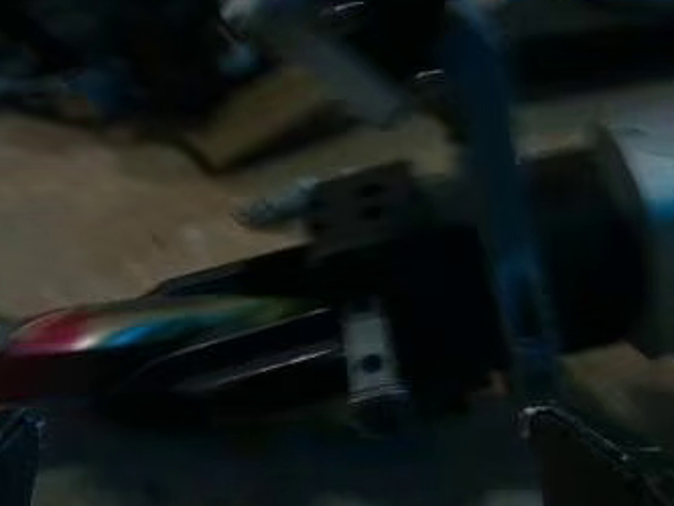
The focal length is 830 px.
Estimate how far from the lens pixel (130,129) is. Answer in centimeters.

36.5cm

Could you figure out which of pixel (262,423) and pixel (656,348) is farther away?

Pixel (262,423)

How much is the distance from pixel (130,129) to pixel (262,423), in centimeters?

18.2cm

Pixel (573,226) is how far from the camera, in centimeters?

19.1cm

Distance of pixel (216,381) from the lens, in centimeters?

19.7cm

Pixel (315,336) vs pixel (114,76): is the first one nearer the camera?

Yes

What's the straight distance from pixel (216,381) over to pixel (114,76), in centimeters?

21.0cm

